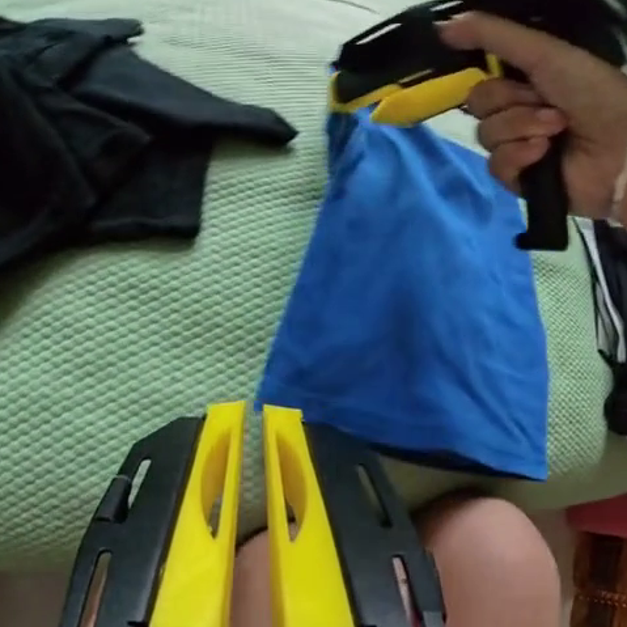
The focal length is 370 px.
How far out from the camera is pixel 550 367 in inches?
15.15

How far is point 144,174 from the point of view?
28.0 centimetres

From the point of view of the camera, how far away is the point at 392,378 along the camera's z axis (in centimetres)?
28.5

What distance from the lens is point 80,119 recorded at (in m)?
0.245

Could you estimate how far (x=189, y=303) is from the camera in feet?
0.866

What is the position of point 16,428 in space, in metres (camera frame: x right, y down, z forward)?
(-0.198, 0.063, 0.184)

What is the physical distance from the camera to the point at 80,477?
0.632 ft

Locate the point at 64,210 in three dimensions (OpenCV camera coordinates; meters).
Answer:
(-0.171, -0.086, 0.227)

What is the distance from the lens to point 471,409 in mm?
300

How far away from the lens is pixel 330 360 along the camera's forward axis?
0.901 feet

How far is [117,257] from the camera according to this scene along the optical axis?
0.837 ft

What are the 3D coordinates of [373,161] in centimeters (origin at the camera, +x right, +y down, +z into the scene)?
(6.3, -15.8, 37.5)

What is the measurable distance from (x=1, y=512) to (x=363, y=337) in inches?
11.89

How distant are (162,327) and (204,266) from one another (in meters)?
0.059

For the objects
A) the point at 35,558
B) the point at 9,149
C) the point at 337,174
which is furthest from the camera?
the point at 337,174

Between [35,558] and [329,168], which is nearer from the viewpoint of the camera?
[35,558]

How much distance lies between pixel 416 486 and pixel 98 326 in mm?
281

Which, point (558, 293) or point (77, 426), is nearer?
point (77, 426)

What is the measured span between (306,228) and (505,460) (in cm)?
26.6

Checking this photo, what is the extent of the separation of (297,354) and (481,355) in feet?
0.587

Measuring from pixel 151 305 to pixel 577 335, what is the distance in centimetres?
50.1

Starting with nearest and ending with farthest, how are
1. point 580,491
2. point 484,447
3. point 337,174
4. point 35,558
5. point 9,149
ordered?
point 35,558 → point 9,149 → point 484,447 → point 337,174 → point 580,491

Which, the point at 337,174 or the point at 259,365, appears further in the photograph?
the point at 337,174
